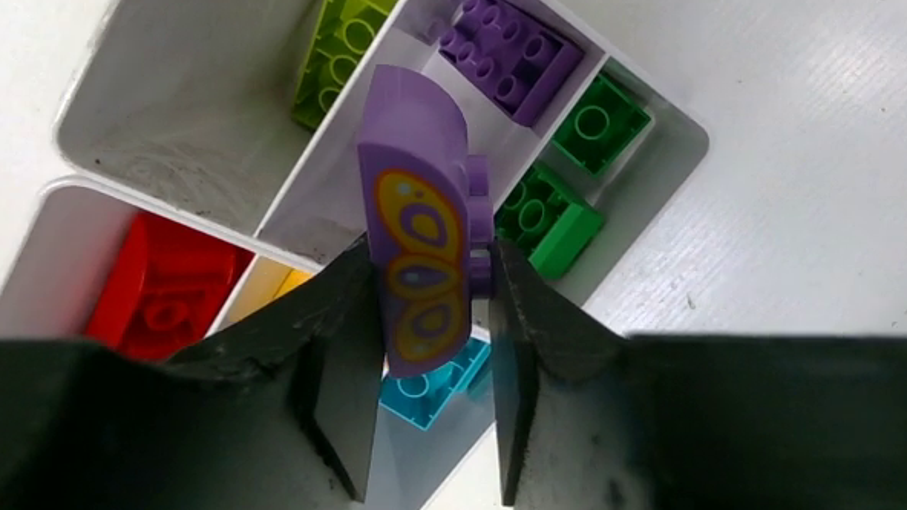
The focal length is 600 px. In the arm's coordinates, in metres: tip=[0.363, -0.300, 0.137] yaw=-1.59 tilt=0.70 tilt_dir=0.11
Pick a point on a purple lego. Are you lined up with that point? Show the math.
Purple lego: pixel (419, 222)
Going straight down, the gripper lands at: (438, 247)
Error right in the image: about 0.001 m
Error up in the image: about 0.014 m
Image right, in the arm's axes = (cos(yaw), sin(yaw)) = (cos(-1.59), sin(-1.59)) = (-0.019, -1.000)
Image up, in the arm's axes = (-sin(yaw), cos(yaw)) = (1.000, -0.019)
Move = error right * image right + error up * image up = 0.001 * (-0.019, -1.000) + 0.014 * (1.000, -0.019) = (0.014, -0.001) m
Goal = tip + move = (0.363, -0.300) + (0.014, -0.001) = (0.377, -0.301) m
Length of the move = sqrt(0.014^2 + (-0.001)^2) = 0.014 m
Lined up (within 0.02 m)? 0.014 < 0.02, so yes
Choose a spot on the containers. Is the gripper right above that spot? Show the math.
Containers: pixel (204, 8)
Going straight down, the gripper lands at: (438, 247)
Error right in the image: about -0.064 m
Error up in the image: about 0.059 m
Image right, in the arm's axes = (cos(yaw), sin(yaw)) = (cos(-1.59), sin(-1.59)) = (-0.019, -1.000)
Image up, in the arm's axes = (-sin(yaw), cos(yaw)) = (1.000, -0.019)
Move = error right * image right + error up * image up = -0.064 * (-0.019, -1.000) + 0.059 * (1.000, -0.019) = (0.060, 0.063) m
Goal = tip + move = (0.363, -0.300) + (0.060, 0.063) = (0.423, -0.237) m
Length of the move = sqrt(0.060^2 + 0.063^2) = 0.087 m
Lined up (within 0.02 m)? 0.087 >= 0.02, so no
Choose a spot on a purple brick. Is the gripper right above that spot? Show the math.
Purple brick: pixel (509, 54)
Going straight down, the gripper lands at: (438, 247)
Error right in the image: about 0.014 m
Error up in the image: about 0.048 m
Image right, in the arm's axes = (cos(yaw), sin(yaw)) = (cos(-1.59), sin(-1.59)) = (-0.019, -1.000)
Image up, in the arm's axes = (-sin(yaw), cos(yaw)) = (1.000, -0.019)
Move = error right * image right + error up * image up = 0.014 * (-0.019, -1.000) + 0.048 * (1.000, -0.019) = (0.048, -0.015) m
Goal = tip + move = (0.363, -0.300) + (0.048, -0.015) = (0.411, -0.315) m
Length of the move = sqrt(0.048^2 + (-0.015)^2) = 0.050 m
Lined up (within 0.02 m)? 0.050 >= 0.02, so no
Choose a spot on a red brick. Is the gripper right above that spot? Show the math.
Red brick: pixel (164, 284)
Going straight down, the gripper lands at: (438, 247)
Error right in the image: about -0.094 m
Error up in the image: about -0.025 m
Image right, in the arm's axes = (cos(yaw), sin(yaw)) = (cos(-1.59), sin(-1.59)) = (-0.019, -1.000)
Image up, in the arm's axes = (-sin(yaw), cos(yaw)) = (1.000, -0.019)
Move = error right * image right + error up * image up = -0.094 * (-0.019, -1.000) + (-0.025) * (1.000, -0.019) = (-0.023, 0.094) m
Goal = tip + move = (0.363, -0.300) + (-0.023, 0.094) = (0.340, -0.206) m
Length of the move = sqrt((-0.023)^2 + 0.094^2) = 0.097 m
Lined up (within 0.02 m)? 0.097 >= 0.02, so no
